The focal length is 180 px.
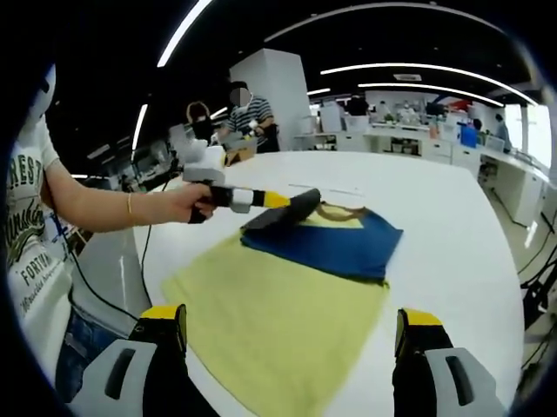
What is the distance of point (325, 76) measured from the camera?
428.7 centimetres

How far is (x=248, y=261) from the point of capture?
1.110ft

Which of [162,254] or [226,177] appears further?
[226,177]

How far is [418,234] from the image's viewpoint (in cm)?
29.3

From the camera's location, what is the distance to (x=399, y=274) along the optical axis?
9.29 inches

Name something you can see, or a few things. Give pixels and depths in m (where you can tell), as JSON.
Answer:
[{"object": "yellow template sheet", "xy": [270, 321], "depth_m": 0.223}, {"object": "white table", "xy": [452, 226]}]

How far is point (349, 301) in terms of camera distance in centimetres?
22.6

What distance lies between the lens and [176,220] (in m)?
0.26

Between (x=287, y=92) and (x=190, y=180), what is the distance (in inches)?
136.75

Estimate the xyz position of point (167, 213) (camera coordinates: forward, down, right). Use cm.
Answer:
(24.1, -1.4, -18.6)

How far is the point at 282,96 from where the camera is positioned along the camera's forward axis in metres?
2.75

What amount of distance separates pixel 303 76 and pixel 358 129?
2.13 m

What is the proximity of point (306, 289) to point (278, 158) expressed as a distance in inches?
40.66

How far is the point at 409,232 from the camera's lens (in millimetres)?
305

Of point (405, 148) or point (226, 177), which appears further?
point (405, 148)

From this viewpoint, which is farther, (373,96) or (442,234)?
(373,96)

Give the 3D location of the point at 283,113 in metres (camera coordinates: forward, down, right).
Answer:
(2.823, -1.908, -0.079)

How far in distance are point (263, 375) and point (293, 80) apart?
4.04m
